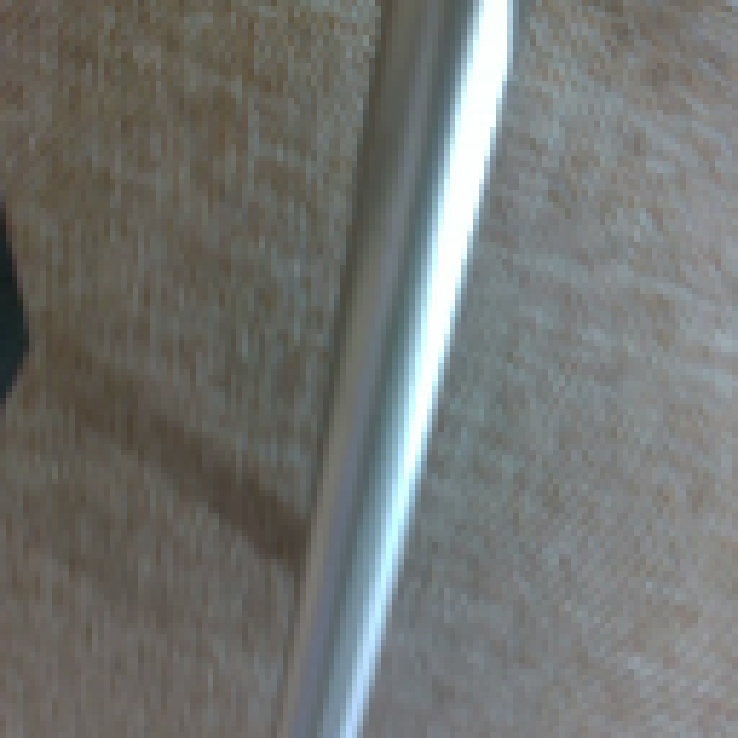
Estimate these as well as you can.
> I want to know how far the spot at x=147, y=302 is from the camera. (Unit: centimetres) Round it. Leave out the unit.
11
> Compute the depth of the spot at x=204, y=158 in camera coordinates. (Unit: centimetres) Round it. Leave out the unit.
10
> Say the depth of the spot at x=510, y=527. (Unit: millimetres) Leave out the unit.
120
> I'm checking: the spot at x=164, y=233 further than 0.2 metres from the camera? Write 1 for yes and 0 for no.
0
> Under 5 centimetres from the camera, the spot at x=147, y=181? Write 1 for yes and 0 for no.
0
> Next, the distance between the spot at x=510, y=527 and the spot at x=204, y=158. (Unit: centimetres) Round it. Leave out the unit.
7
